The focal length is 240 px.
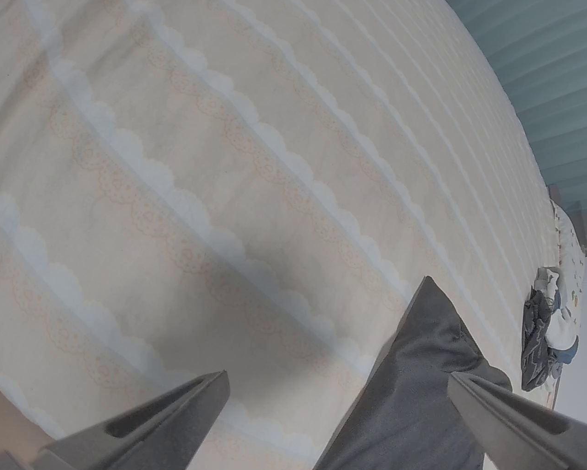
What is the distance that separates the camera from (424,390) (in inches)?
6.71

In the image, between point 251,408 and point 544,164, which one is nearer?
point 251,408

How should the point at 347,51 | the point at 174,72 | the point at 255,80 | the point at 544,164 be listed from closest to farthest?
the point at 174,72, the point at 255,80, the point at 347,51, the point at 544,164

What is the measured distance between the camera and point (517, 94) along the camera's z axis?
86.6 centimetres

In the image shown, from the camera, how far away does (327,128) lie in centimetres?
19.2

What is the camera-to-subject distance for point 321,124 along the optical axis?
19.0 centimetres

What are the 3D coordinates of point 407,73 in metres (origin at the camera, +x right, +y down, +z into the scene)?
(0.149, -0.231, 0.278)

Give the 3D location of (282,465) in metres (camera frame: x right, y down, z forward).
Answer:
(-0.015, 0.153, 0.119)

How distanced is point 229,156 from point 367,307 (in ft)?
0.482

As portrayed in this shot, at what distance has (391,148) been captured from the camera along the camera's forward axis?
8.86 inches

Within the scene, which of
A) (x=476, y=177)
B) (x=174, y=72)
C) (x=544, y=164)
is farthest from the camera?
(x=544, y=164)

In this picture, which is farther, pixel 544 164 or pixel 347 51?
pixel 544 164

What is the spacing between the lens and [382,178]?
21.0 centimetres

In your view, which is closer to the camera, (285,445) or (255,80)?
(285,445)

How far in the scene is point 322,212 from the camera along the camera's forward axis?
6.83 inches

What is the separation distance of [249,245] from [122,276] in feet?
0.236

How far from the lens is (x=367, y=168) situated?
204 millimetres

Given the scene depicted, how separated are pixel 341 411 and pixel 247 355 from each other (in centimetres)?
8.8

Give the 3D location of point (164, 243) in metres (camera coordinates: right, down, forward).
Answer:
(-0.070, 0.004, 0.124)

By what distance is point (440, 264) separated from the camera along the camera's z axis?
0.757 ft

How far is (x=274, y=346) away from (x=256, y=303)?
29 millimetres

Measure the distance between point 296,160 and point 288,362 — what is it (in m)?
0.138

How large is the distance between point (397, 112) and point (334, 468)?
34.4cm
